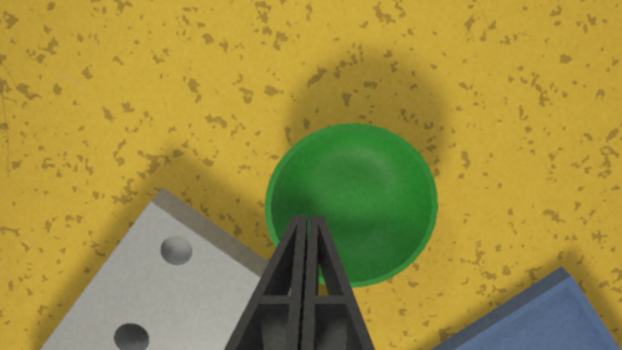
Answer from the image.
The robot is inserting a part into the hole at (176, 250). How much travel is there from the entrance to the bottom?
5mm
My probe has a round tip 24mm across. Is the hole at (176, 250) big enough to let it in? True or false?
false
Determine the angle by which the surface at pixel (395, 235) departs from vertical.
40 deg
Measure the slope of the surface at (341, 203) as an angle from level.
0 deg
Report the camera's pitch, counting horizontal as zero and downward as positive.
74 deg
